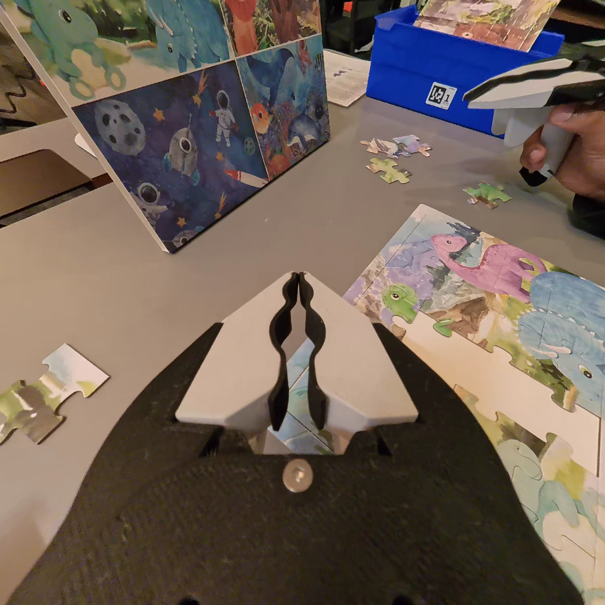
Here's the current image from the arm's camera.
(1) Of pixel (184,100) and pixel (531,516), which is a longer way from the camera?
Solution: Pixel (184,100).
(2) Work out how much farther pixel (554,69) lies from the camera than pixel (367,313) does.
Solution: 33 mm.
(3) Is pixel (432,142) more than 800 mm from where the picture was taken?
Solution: No.
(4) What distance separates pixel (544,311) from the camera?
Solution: 233 mm.
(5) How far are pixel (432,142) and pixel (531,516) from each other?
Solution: 467 mm.
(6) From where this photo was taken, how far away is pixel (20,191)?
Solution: 265 mm.
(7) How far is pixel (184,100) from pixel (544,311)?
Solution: 361 mm.
